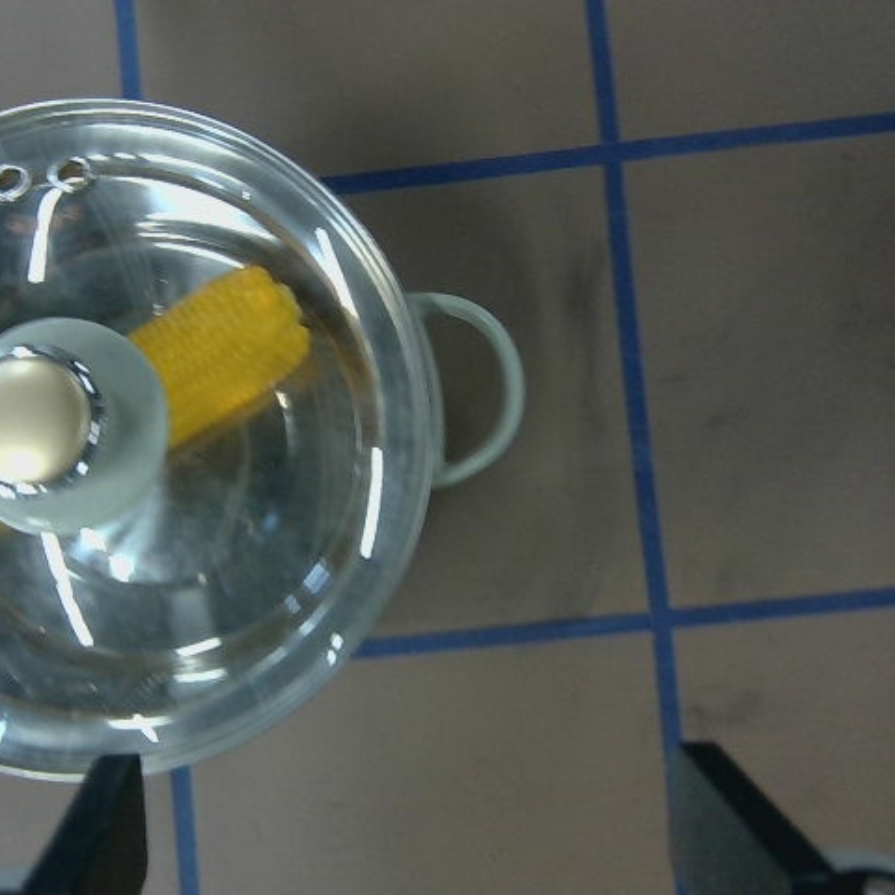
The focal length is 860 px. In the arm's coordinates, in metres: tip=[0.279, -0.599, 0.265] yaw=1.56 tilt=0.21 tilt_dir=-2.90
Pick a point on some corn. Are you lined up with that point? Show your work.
Corn: pixel (230, 340)
Going straight down, the gripper lands at: (392, 626)
Gap right in the image ≈ -0.058 m
Gap up in the image ≈ 0.115 m
Image right, in the arm's axes = (cos(yaw), sin(yaw)) = (cos(1.56), sin(1.56)) = (0.011, 1.000)
Image up, in the arm's axes = (-sin(yaw), cos(yaw)) = (-1.000, 0.011)
Move = gap right × image right + gap up × image up = -0.058 × (0.011, 1.000) + 0.115 × (-1.000, 0.011) = (-0.116, -0.057) m
New position = tip + move = (0.279, -0.599) + (-0.116, -0.057) = (0.163, -0.656) m
Distance to move = √((-0.116)² + (-0.057)²) = 0.129 m
Lined up (within 0.02 m)? 0.129 ≥ 0.02, so no
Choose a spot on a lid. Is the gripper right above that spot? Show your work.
Lid: pixel (97, 275)
Going straight down, the gripper lands at: (392, 626)
Gap right in the image ≈ -0.116 m
Gap up in the image ≈ 0.150 m
Image right, in the arm's axes = (cos(yaw), sin(yaw)) = (cos(1.56), sin(1.56)) = (0.011, 1.000)
Image up, in the arm's axes = (-sin(yaw), cos(yaw)) = (-1.000, 0.011)
Move = gap right × image right + gap up × image up = -0.116 × (0.011, 1.000) + 0.150 × (-1.000, 0.011) = (-0.151, -0.114) m
New position = tip + move = (0.279, -0.599) + (-0.151, -0.114) = (0.128, -0.713) m
Distance to move = √((-0.151)² + (-0.114)²) = 0.189 m
Lined up (within 0.02 m)? 0.189 ≥ 0.02, so no
